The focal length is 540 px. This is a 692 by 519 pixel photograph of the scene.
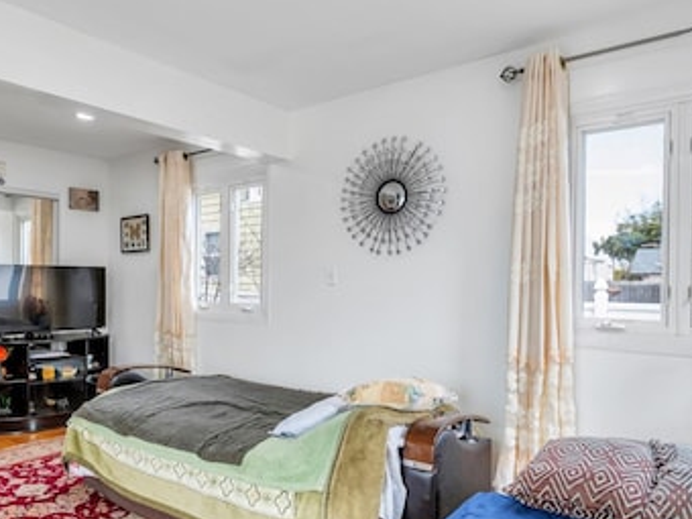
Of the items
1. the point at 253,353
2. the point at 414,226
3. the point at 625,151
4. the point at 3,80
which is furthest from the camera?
the point at 253,353

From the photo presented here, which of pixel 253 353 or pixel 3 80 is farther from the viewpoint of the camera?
pixel 253 353

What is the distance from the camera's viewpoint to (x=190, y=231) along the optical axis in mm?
4682

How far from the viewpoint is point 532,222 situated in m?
3.01

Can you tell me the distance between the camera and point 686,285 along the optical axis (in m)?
2.79

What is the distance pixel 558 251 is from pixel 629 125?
0.74m

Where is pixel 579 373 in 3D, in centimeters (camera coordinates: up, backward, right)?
(-61, -298, 119)

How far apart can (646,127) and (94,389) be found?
477cm

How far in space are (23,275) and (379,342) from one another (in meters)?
3.28

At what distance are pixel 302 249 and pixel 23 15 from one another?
2255 mm

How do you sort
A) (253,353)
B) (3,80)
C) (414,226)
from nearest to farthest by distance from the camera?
(3,80) → (414,226) → (253,353)

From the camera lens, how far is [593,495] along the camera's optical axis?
167cm

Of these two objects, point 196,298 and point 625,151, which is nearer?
point 625,151

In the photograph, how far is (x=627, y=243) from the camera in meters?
2.96

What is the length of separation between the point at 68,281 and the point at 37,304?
0.35m

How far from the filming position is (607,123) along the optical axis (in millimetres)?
3041

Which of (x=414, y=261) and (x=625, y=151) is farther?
(x=414, y=261)

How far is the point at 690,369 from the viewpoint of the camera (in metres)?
2.73

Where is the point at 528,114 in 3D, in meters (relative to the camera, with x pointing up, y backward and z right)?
(0.75, -3.07, 0.93)

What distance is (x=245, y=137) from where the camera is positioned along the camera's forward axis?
3.81 meters

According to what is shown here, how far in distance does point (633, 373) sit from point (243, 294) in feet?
9.25

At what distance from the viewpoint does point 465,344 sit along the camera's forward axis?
132 inches

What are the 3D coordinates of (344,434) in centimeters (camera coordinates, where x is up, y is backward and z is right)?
(-73, -224, -2)
